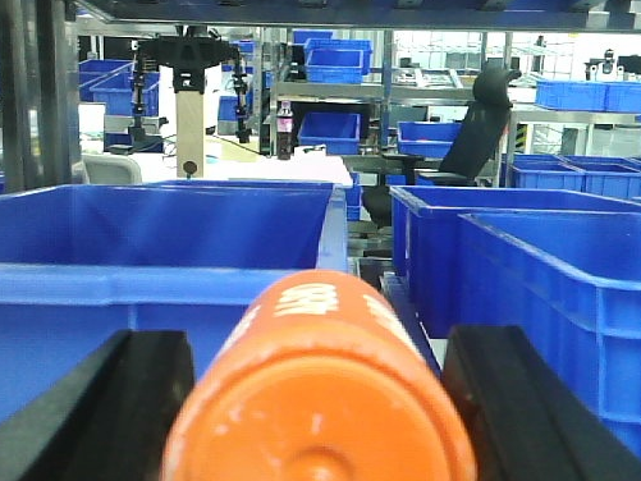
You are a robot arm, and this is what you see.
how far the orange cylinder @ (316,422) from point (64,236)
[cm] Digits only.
71.4
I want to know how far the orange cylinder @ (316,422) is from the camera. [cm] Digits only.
8.8
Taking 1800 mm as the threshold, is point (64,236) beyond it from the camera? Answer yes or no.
no
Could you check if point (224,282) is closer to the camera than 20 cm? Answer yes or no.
no
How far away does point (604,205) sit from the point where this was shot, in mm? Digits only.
1017
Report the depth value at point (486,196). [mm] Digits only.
1192
